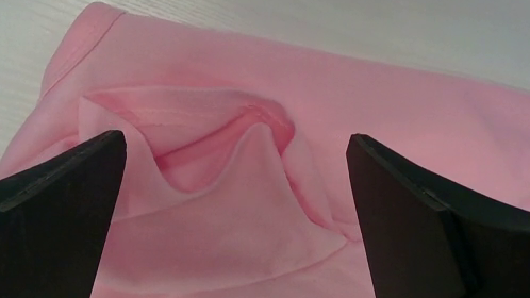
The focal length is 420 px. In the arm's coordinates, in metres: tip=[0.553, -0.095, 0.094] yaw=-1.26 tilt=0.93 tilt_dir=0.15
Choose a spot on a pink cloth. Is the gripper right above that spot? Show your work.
Pink cloth: at (235, 242)
Spot straight below the gripper: (221, 135)
Offset right in the picture ≈ 0.008 m
Offset up in the picture ≈ -0.051 m
Picture right, in the arm's axes = (cos(yaw), sin(yaw)) = (cos(-1.26), sin(-1.26)) = (0.306, -0.952)
Picture up, in the arm's axes = (-sin(yaw), cos(yaw)) = (0.952, 0.306)
Move = offset right · picture right + offset up · picture up = 0.008 · (0.306, -0.952) + (-0.051) · (0.952, 0.306) = (-0.046, -0.023) m
Target = tip + move = (0.553, -0.095) + (-0.046, -0.023) = (0.507, -0.118) m
Distance to move = √((-0.046)² + (-0.023)²) = 0.051 m
Lined up (within 0.02 m)? 0.051 ≥ 0.02, so no
